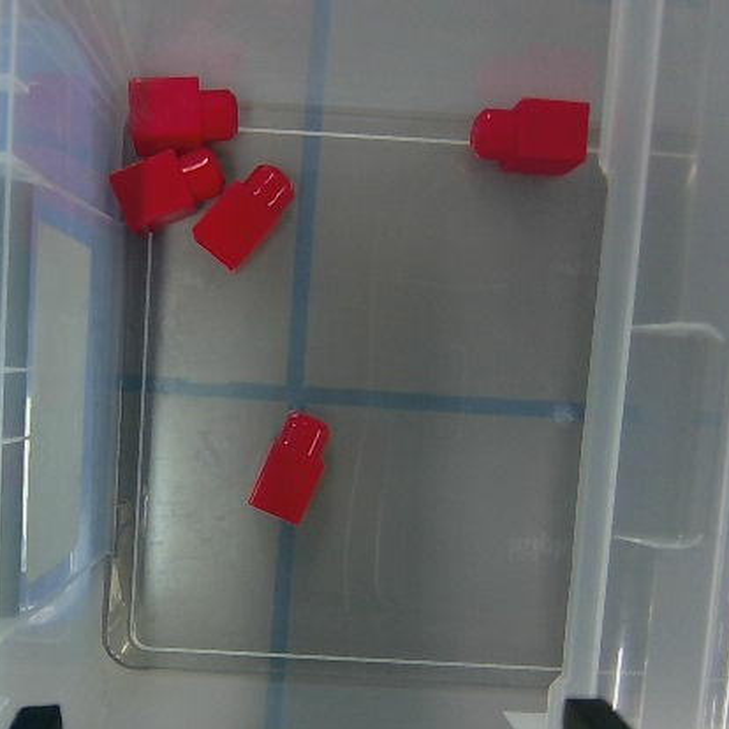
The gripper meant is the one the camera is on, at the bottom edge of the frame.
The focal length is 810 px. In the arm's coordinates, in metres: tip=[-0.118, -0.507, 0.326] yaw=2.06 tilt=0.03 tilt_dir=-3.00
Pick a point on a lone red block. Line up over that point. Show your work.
Lone red block: at (293, 469)
Spot straight below the gripper: (262, 490)
Gap right in the picture ≈ 0.017 m
Gap up in the picture ≈ 0.011 m
Picture right, in the arm's axes = (cos(yaw), sin(yaw)) = (cos(2.06), sin(2.06)) = (-0.470, 0.883)
Picture up, in the arm's axes = (-sin(yaw), cos(yaw)) = (-0.883, -0.470)
Move = gap right × picture right + gap up × picture up = 0.017 × (-0.470, 0.883) + 0.011 × (-0.883, -0.470) = (-0.018, 0.010) m
New position = tip + move = (-0.118, -0.507) + (-0.018, 0.010) = (-0.136, -0.497) m
Length of the move = √((-0.018)² + 0.010²) = 0.021 m
Lined up to begin with (within 0.02 m)? 0.021 ≥ 0.02, so no
